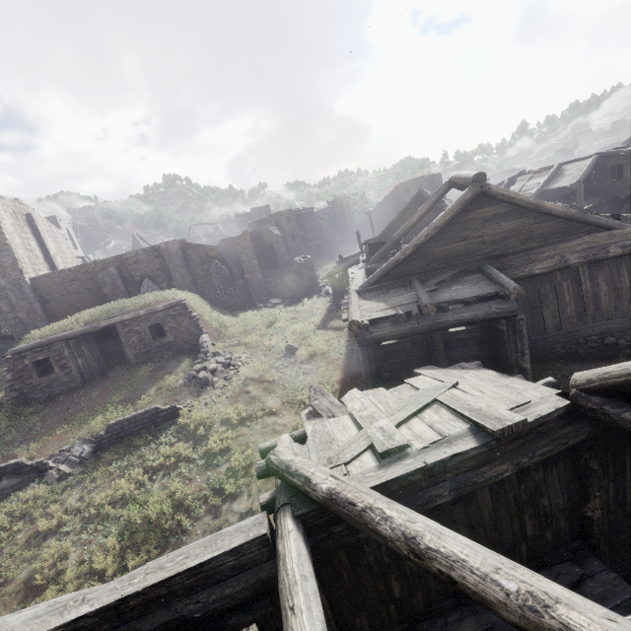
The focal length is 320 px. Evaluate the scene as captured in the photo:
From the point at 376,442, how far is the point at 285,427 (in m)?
6.90

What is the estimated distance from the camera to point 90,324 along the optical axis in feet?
54.0

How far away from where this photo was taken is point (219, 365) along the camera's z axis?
49.0ft

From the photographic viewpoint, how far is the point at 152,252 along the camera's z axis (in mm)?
23797

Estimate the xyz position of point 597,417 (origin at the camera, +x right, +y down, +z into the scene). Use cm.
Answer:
(397, 143, 443)

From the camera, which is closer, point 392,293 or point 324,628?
point 324,628

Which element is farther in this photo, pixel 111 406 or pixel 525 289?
pixel 111 406

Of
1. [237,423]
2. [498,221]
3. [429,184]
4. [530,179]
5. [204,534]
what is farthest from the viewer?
[429,184]

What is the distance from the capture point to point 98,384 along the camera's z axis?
53.0 ft

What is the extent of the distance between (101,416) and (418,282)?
14.1 metres

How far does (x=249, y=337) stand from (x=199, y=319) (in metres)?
3.01

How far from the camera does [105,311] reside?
688 inches

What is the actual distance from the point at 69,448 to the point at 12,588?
4914 mm

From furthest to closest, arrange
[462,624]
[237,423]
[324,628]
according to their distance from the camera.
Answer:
1. [237,423]
2. [462,624]
3. [324,628]

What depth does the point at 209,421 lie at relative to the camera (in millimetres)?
11820

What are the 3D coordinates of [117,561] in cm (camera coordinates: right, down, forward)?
(-490, 609, 781)

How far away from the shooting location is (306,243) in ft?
171

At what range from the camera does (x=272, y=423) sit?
1151 centimetres

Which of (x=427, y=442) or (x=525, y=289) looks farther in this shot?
(x=525, y=289)

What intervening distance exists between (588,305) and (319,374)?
958cm

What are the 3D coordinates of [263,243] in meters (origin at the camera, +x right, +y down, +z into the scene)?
(-6.58, -9.21, 40.09)

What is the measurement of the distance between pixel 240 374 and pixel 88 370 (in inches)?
344

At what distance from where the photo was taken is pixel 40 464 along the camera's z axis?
11422 millimetres
